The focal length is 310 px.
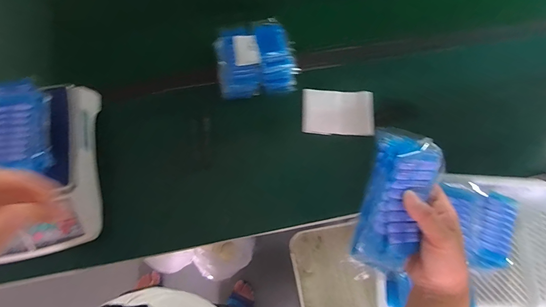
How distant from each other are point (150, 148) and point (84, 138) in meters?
0.12

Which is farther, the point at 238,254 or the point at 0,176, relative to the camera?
the point at 238,254

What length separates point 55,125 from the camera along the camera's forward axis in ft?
1.74

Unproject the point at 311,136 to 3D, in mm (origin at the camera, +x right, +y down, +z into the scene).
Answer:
(84, -38, 693)

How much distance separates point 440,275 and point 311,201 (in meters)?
0.35

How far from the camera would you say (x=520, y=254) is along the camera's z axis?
0.65 metres

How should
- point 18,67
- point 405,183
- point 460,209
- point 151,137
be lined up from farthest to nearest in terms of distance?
point 18,67 > point 151,137 > point 460,209 > point 405,183

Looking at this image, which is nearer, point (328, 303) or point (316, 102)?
point (328, 303)

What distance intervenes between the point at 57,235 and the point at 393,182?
1.831 feet

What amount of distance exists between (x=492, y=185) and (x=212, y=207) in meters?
0.54

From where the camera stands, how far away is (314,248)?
0.61 meters

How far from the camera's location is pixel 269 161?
2.266ft

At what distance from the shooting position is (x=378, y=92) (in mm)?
775

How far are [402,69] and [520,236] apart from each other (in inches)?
17.80

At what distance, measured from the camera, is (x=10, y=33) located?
3.090 feet

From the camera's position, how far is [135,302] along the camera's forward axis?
15.04 inches

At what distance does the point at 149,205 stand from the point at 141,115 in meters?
0.19

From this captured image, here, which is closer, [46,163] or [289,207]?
[46,163]

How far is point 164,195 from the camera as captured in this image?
633 millimetres

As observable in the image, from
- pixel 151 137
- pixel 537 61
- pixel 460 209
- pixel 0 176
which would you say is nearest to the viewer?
pixel 0 176

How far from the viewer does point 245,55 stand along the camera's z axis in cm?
68.9

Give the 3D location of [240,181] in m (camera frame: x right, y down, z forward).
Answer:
(-0.071, 0.061, 0.678)

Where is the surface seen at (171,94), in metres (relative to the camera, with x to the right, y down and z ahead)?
(-0.226, -0.130, 0.694)
